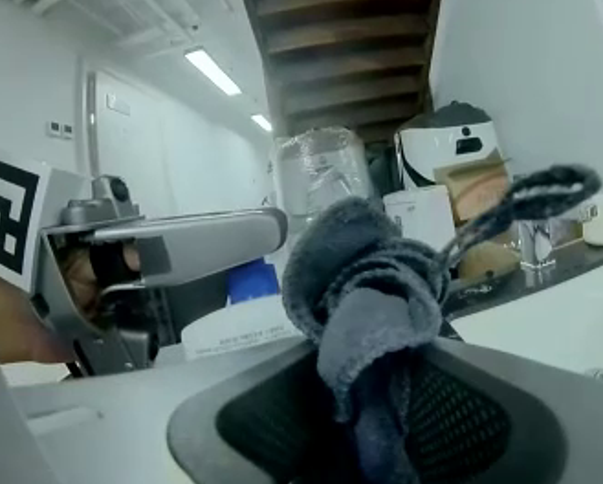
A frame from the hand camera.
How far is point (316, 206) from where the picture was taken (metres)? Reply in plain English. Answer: Looks like 1.45 meters.
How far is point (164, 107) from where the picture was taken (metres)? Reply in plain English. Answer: Looks like 2.70 meters.
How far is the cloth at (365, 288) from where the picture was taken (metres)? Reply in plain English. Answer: Looks like 0.09 meters.
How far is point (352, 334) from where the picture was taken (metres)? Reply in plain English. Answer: Looks like 0.07 meters.
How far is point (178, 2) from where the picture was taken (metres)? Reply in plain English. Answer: Looks like 1.58 meters.
